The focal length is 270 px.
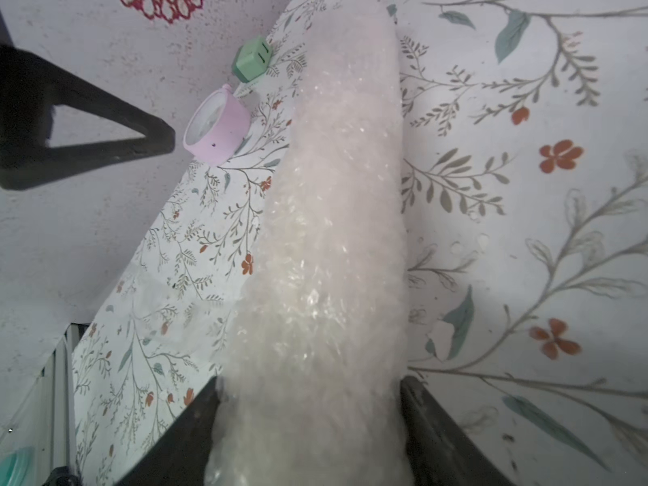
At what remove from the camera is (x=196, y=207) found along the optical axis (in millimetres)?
324

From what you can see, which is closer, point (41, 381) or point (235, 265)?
point (235, 265)

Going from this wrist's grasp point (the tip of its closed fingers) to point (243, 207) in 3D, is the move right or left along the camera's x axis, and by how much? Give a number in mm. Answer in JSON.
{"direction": "left", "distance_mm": 77}

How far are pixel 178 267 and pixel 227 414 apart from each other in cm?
25.4

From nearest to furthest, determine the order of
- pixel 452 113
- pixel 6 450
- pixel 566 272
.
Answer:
pixel 566 272 → pixel 452 113 → pixel 6 450

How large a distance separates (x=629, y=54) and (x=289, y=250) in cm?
18.3

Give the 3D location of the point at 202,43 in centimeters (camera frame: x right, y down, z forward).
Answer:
(-18.5, -28.3, 40.1)

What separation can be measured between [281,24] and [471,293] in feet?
1.408

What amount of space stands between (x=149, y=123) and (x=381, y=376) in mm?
173

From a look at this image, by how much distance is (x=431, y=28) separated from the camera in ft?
0.699

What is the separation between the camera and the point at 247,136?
0.318 m

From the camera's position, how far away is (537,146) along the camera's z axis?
140mm

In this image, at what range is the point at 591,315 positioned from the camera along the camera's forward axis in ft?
0.354

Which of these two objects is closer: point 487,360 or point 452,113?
point 487,360

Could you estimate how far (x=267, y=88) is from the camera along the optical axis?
335 mm

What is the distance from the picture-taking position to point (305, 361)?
0.083 m

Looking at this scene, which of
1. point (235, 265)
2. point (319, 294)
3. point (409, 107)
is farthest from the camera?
point (235, 265)

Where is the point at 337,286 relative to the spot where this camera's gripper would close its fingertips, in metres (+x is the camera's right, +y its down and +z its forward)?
(0.008, -0.035, 0.000)

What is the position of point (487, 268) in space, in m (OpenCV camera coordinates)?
(0.077, 0.011, 0.133)

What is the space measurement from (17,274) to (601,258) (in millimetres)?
583

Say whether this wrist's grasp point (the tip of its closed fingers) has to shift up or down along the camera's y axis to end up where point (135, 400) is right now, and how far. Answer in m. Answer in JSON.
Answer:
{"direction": "down", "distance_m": 0.087}

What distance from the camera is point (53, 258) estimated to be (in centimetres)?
37.5

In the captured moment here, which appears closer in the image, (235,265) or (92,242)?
(235,265)

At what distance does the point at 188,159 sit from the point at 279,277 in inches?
17.04

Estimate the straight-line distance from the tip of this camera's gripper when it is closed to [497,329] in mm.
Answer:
84

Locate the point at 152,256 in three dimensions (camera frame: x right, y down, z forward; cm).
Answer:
(-22.0, 1.6, 34.0)

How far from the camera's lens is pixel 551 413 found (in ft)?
0.342
